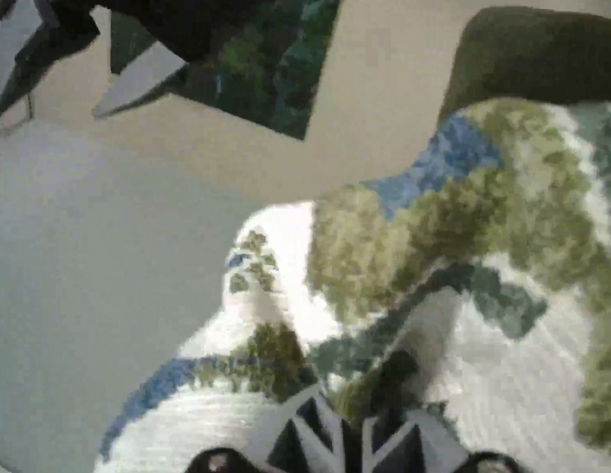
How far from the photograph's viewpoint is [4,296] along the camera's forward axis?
1054 mm

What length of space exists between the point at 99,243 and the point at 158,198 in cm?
32.2

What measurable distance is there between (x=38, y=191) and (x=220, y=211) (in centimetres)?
66.3

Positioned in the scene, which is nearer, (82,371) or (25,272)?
(82,371)

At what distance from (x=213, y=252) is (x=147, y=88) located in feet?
3.765

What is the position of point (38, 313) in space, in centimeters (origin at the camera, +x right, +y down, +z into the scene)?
(-73.2, 19.7, 104.2)

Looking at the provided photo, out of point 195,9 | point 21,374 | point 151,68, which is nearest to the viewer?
point 195,9

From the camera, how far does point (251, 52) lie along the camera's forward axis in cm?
132.2

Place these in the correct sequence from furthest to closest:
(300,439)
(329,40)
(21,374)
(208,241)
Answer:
(208,241) → (329,40) → (21,374) → (300,439)

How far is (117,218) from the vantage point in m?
1.404

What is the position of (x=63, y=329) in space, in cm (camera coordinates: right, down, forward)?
(-65.0, 23.7, 102.5)

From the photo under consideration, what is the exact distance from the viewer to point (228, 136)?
1524mm

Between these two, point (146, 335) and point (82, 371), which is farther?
point (146, 335)

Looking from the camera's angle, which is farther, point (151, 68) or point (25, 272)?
point (25, 272)

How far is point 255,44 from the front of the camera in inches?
51.35

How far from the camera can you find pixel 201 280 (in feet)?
4.171

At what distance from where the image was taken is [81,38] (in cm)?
17.0

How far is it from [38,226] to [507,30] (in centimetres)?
144.6

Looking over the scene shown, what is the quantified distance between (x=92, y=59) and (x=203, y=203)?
71.4 cm

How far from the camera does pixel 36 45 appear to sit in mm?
162

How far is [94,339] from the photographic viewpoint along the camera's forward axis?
3.360ft

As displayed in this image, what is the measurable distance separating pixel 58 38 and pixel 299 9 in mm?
1205

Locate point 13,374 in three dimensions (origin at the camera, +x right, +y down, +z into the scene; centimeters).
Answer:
(-72.1, 32.1, 89.3)
